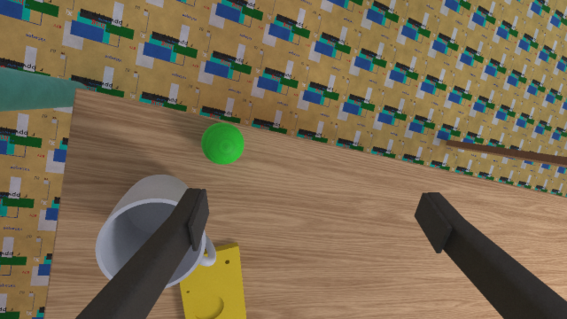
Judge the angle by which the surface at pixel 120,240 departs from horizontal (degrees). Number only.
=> 87
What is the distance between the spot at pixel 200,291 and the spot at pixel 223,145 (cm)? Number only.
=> 22.6
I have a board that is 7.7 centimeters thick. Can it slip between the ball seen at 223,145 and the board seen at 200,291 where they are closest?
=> Yes
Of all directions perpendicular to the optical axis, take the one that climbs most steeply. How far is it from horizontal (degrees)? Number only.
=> 24
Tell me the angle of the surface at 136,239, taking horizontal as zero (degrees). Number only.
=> 85
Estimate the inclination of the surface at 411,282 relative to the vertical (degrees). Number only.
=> 90
